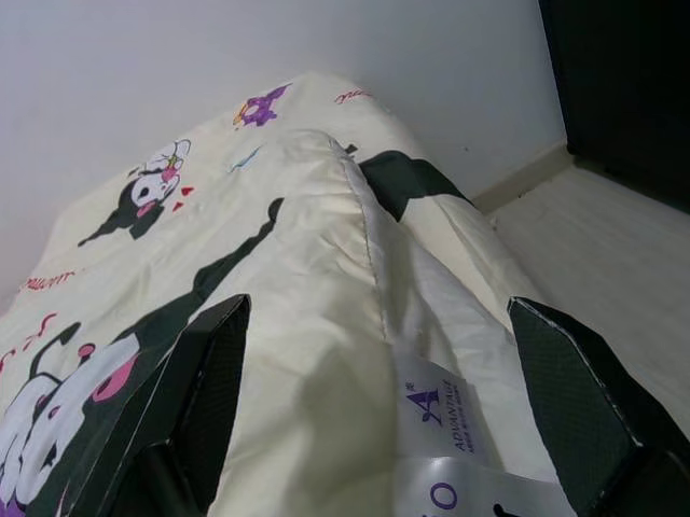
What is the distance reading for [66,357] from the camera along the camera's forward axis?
326 millimetres

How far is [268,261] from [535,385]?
0.158 meters

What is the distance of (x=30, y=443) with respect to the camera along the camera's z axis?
26.6 centimetres

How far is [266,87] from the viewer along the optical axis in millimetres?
813

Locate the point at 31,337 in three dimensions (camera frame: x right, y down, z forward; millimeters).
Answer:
(-284, 77, 400)

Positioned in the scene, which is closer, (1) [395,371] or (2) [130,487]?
(2) [130,487]

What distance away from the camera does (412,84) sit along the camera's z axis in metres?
0.862

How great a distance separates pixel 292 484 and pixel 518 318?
74mm

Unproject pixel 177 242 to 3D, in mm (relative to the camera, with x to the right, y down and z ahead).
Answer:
(-144, -9, 380)

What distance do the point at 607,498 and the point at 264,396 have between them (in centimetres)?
9.8

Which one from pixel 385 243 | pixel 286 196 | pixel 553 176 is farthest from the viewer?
pixel 553 176

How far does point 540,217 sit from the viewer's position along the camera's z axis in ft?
3.238

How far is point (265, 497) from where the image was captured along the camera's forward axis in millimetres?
117

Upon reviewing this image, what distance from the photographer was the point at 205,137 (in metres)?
0.775

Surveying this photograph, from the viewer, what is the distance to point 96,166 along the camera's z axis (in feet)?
2.718

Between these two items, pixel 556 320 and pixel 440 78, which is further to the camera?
pixel 440 78

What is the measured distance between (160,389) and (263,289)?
133 mm

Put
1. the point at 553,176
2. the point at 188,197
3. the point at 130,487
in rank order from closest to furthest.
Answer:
1. the point at 130,487
2. the point at 188,197
3. the point at 553,176

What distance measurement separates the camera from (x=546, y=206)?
1.004 meters

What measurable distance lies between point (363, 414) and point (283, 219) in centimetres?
16.5

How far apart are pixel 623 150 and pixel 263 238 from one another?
0.832 meters

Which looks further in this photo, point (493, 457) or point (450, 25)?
point (450, 25)

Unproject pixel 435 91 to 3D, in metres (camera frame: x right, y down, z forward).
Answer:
(0.184, -0.325, 0.874)
